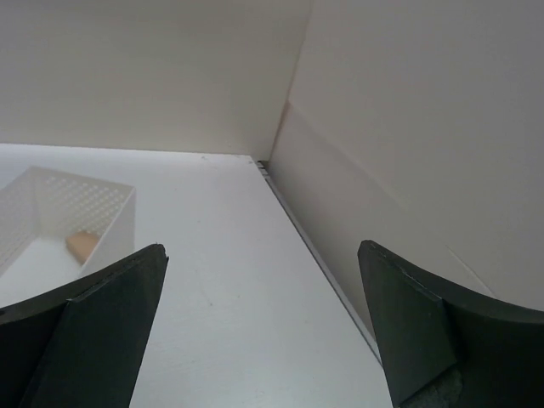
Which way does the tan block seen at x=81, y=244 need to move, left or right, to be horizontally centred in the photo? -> right
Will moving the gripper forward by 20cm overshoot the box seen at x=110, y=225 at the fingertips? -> Yep
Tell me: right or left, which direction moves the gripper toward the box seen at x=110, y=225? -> left
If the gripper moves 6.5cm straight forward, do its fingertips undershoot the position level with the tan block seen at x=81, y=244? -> Yep
